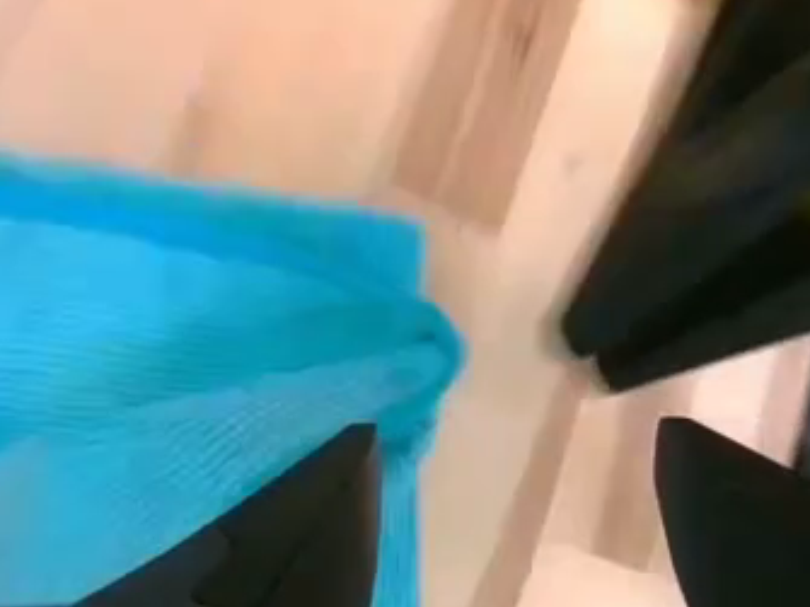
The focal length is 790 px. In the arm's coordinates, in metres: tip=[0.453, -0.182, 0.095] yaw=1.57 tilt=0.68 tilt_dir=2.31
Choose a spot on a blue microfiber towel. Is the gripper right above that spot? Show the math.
Blue microfiber towel: at (13, 351)
Going straight down, the gripper lands at: (291, 432)
Gap right in the image ≈ -0.060 m
Gap up in the image ≈ 0.018 m
Image right, in the arm's axes = (cos(yaw), sin(yaw)) = (cos(1.57), sin(1.57)) = (0.001, 1.000)
Image up, in the arm's axes = (-sin(yaw), cos(yaw)) = (-1.000, 0.001)
Move = gap right × image right + gap up × image up = -0.060 × (0.001, 1.000) + 0.018 × (-1.000, 0.001) = (-0.018, -0.060) m
New position = tip + move = (0.453, -0.182) + (-0.018, -0.060) = (0.435, -0.242) m
Length of the move = √((-0.018)² + (-0.060)²) = 0.063 m
Lined up (within 0.02 m)? 0.063 ≥ 0.02, so no
